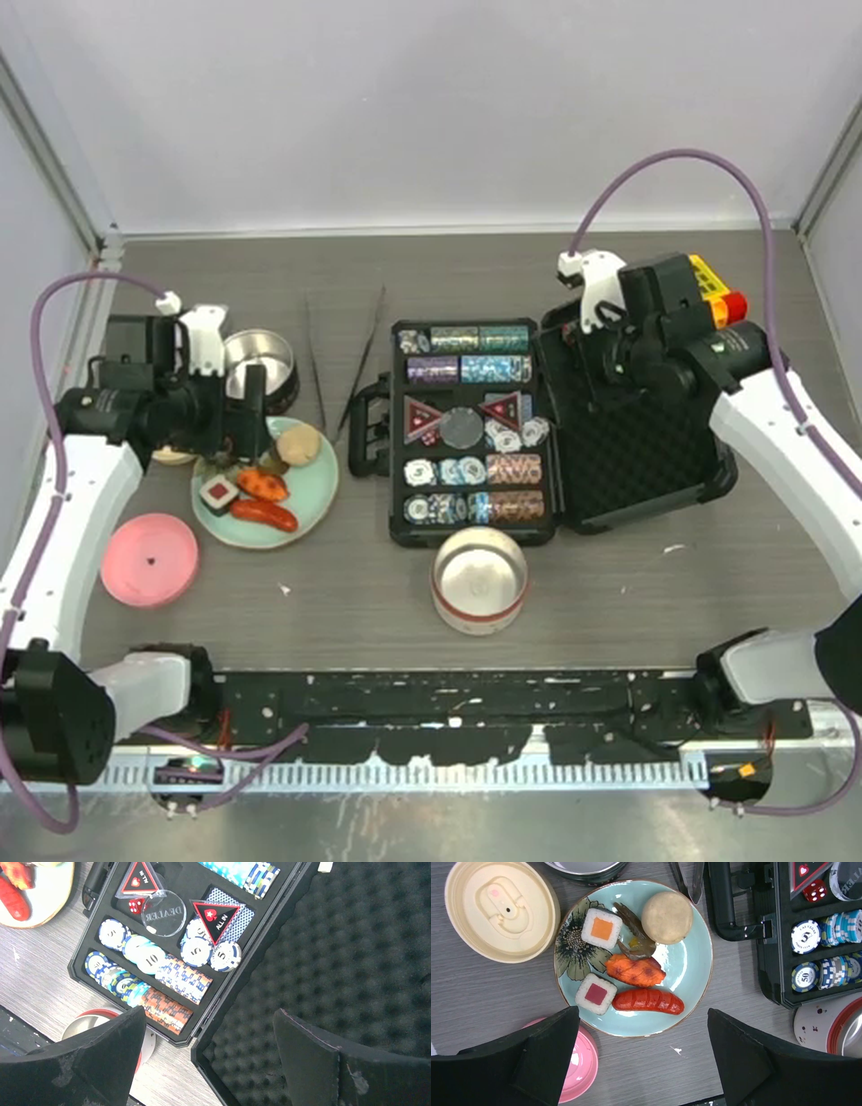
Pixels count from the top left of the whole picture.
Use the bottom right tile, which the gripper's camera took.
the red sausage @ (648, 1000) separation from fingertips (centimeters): 12
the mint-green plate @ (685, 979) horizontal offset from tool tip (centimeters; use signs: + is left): -5
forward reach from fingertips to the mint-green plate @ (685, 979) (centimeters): 11
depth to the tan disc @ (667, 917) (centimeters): 24
